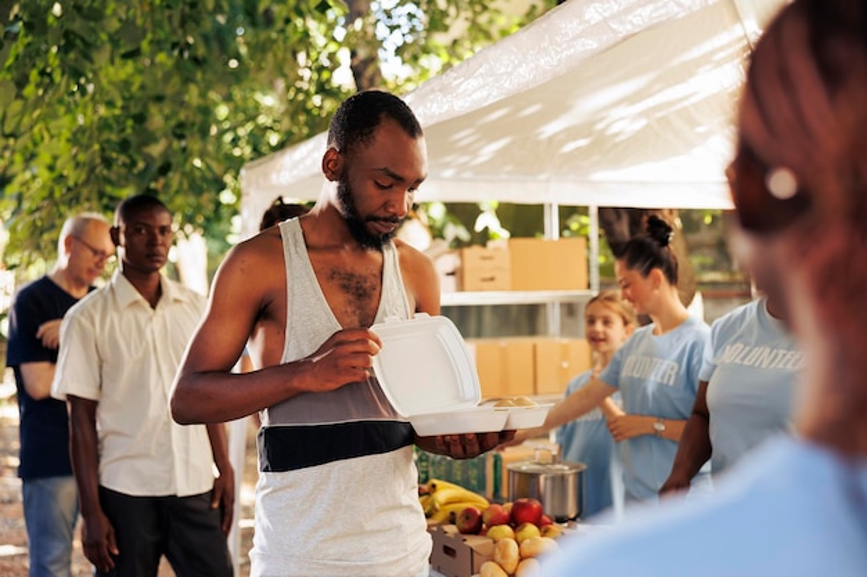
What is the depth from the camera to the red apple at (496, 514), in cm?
398.6
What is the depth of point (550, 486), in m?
4.391
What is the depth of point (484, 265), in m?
7.023
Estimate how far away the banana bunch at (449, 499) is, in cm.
445.3
